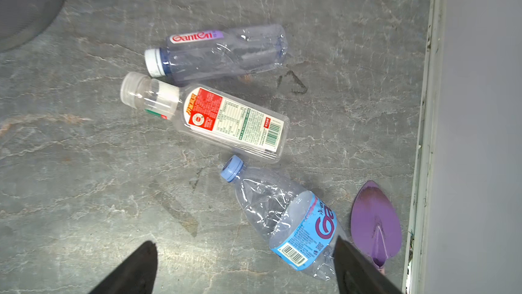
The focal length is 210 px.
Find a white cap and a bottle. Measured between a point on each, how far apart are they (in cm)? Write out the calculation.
White cap: at (153, 62), depth ≈ 25.2 cm
Bottle: at (294, 221), depth ≈ 25.6 cm
Difference across the image ≈ 25.3 cm
Depth difference = 25.6 − 25.2 = 0.4 cm
Total distance = √(difference across the image² + depth difference²) = √(25.3² + 0.4²) = 25.3 cm
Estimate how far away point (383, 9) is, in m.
0.36
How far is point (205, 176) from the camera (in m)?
0.29
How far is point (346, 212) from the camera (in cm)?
32.3
